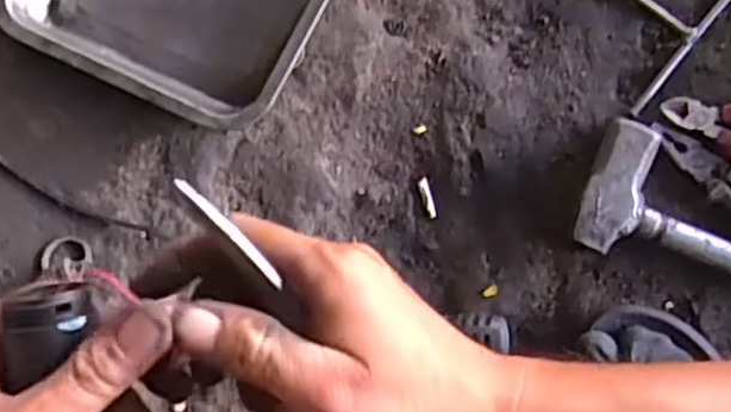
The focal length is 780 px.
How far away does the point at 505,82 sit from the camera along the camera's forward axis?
0.668 m

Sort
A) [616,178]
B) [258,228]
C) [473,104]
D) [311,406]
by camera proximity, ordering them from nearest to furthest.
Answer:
[311,406] < [258,228] < [616,178] < [473,104]

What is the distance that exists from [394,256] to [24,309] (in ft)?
1.288

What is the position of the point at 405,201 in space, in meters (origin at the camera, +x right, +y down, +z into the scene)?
(0.036, -0.004, 0.681)

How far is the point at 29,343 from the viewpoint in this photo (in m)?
0.314

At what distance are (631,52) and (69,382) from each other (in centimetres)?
51.9

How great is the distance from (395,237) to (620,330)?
20.3 cm

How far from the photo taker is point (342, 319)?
302 millimetres

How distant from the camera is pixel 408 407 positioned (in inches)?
11.68

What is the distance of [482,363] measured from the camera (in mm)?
316

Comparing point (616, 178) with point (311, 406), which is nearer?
point (311, 406)

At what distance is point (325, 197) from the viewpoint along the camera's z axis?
26.84 inches

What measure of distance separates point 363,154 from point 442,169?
0.071m

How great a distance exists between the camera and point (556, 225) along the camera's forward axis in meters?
0.648

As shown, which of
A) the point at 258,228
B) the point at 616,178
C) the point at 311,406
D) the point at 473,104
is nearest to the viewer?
the point at 311,406

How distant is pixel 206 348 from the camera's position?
0.297m

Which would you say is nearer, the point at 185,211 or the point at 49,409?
the point at 49,409

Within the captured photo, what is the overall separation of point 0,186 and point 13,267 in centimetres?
7.2

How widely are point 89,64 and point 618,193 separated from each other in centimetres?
44.8

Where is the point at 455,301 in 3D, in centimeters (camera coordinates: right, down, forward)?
(7.8, 8.1, 66.4)

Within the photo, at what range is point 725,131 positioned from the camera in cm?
59.9

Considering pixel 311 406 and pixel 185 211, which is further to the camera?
pixel 185 211

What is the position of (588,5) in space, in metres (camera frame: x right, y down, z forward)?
(0.198, -0.178, 0.659)
